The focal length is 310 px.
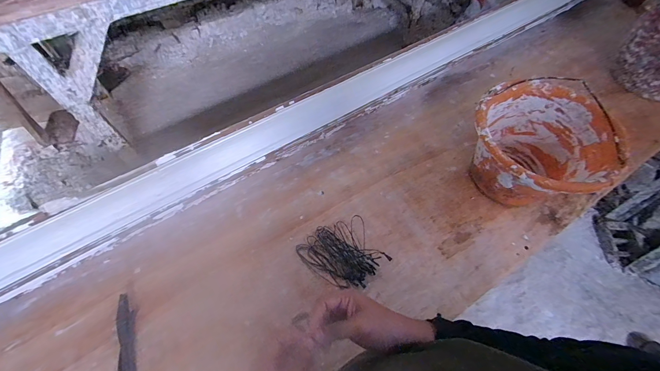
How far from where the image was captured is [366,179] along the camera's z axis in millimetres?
682

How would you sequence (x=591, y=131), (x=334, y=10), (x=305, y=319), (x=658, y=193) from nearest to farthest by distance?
(x=305, y=319), (x=591, y=131), (x=658, y=193), (x=334, y=10)

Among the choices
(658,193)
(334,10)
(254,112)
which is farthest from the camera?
(334,10)

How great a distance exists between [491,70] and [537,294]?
98.5 cm

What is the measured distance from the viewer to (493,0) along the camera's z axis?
1.796m

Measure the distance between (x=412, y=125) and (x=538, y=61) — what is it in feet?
1.488

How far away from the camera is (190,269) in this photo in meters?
0.553

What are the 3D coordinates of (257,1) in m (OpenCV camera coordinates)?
(-0.545, -1.371, 2.286)

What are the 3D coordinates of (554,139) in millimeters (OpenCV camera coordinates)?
(474, -98, 648)

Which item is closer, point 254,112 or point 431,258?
point 431,258

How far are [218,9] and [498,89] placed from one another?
2.247 m

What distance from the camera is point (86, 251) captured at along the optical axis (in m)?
0.540

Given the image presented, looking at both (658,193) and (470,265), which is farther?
(658,193)

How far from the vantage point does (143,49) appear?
2.026 meters

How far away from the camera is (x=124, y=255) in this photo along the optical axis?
578 mm

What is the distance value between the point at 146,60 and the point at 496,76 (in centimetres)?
208.8

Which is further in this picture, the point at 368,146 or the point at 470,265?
the point at 368,146

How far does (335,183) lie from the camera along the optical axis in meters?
0.677

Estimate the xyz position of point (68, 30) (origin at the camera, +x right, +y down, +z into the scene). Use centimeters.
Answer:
(-87.7, -51.8, 102.4)

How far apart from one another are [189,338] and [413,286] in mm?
392

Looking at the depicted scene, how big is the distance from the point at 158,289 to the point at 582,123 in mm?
857

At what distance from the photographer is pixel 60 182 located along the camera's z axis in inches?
60.62

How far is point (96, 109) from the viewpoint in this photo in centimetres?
128.3
